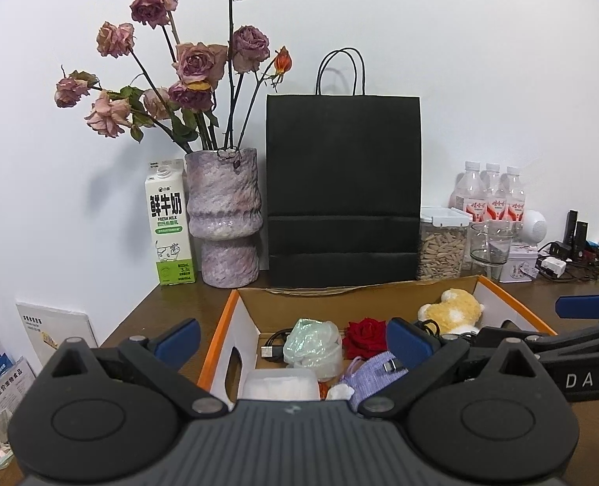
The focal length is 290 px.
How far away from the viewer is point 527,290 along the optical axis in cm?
43.3

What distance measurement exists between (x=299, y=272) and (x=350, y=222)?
0.12 m

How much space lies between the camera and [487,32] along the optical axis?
0.45m

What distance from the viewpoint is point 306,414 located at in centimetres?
5.6

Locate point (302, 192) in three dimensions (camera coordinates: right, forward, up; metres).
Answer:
(0.005, 0.465, 0.081)

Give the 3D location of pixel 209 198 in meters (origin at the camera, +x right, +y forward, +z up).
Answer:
(-0.145, 0.452, 0.072)

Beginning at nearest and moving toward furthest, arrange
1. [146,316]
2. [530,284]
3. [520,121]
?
[146,316] → [530,284] → [520,121]

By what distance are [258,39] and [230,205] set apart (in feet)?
0.87

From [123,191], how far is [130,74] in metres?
0.28

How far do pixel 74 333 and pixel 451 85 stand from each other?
1.23 metres

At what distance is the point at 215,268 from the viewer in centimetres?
50.3

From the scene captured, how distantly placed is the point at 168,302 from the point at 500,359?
1.593 ft

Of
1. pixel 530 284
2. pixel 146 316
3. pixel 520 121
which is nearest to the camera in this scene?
pixel 146 316

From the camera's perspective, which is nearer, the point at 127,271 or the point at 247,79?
the point at 247,79

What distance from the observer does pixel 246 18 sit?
46.9 centimetres

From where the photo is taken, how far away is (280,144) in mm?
445

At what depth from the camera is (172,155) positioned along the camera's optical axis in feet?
1.83

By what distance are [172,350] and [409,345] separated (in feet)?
0.33

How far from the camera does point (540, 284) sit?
1.480ft

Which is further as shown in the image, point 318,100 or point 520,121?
point 520,121

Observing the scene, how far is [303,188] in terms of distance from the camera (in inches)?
18.23

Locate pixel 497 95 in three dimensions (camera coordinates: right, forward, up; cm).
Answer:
(45.8, 49.6, 34.3)

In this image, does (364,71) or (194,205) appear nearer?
(194,205)
